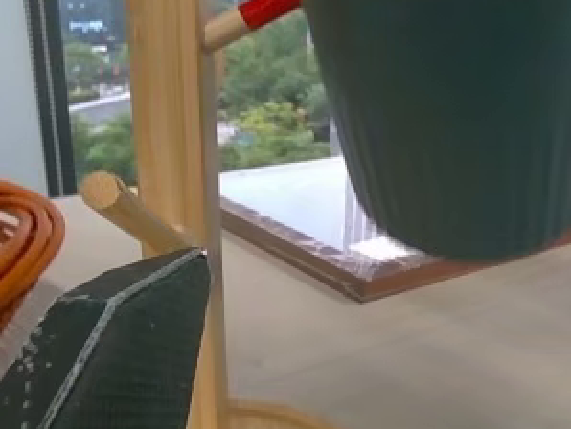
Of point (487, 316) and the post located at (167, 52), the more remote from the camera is point (487, 316).
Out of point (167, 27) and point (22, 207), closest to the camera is point (167, 27).
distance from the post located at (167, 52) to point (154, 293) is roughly 13.4 cm
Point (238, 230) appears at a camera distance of 60.7 cm.
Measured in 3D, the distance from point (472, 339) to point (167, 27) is 27.4 cm.
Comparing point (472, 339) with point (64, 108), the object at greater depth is point (64, 108).
